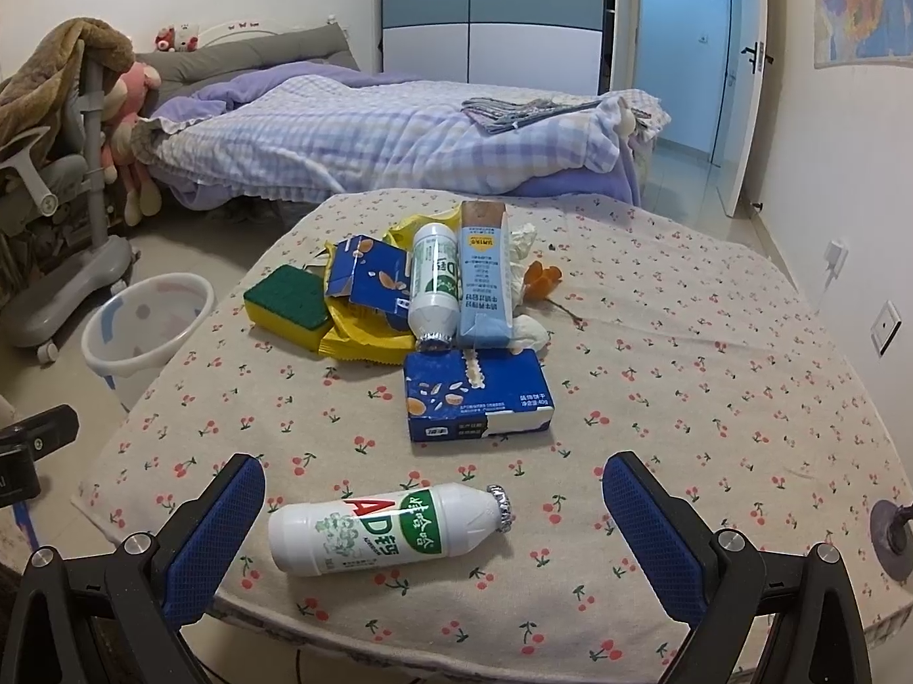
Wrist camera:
Operator: Would shoving the green-and-yellow sponge rightward bring it closer to the middle of the picture?
Options: no | yes
Robot: yes
Operator: Comparing closeness to the camera, which of these claims is a mistake: the yellow wrapper is nearer or the white bottle located at [390, 526] is nearer?
Options: the yellow wrapper is nearer | the white bottle is nearer
Robot: the yellow wrapper is nearer
Operator: For a person standing where the camera is and facing the same way, which hand, right or left, is farther from the green-and-yellow sponge?
Options: left | right
Robot: right
Operator: If a sonar at the camera pinged, whose echo would come back last, the white bottle located at [390, 526] or the yellow wrapper?
Options: the yellow wrapper | the white bottle
Robot: the yellow wrapper
